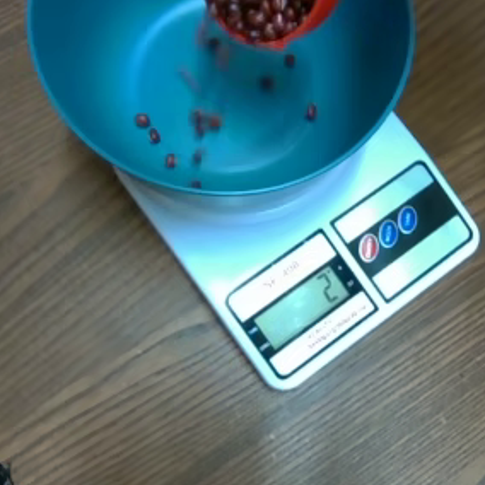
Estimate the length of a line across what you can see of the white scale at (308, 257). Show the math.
True size ≈ 15.1 cm
Edges: (198, 285), (411, 133)
Size in pixels = sqrt((411 - 198)^2 + (285 - 133)^2) = 262 px
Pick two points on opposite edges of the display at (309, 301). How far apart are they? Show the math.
True size ≈ 5.3 cm
Edges: (263, 335), (341, 279)
Size in pixels = sqrt((341 - 263)^2 + (335 - 279)^2) = 96 px
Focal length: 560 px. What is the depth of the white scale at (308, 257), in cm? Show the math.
Distance = focal length * true size / size in pixels = 560 * 15.1 / 262 = 32.3 cm
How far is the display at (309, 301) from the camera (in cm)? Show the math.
Distance = focal length * true size / size in pixels = 560 * 5.3 / 96 = 30.9 cm
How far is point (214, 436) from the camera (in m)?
0.305
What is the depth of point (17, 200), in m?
0.320
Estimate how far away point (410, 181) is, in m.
0.319
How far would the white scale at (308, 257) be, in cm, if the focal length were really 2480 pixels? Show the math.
Distance = focal length * true size / size in pixels = 2480 * 15.1 / 262 = 142.9 cm
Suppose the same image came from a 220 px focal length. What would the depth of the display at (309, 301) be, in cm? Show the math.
Distance = focal length * true size / size in pixels = 220 * 5.3 / 96 = 12.1 cm
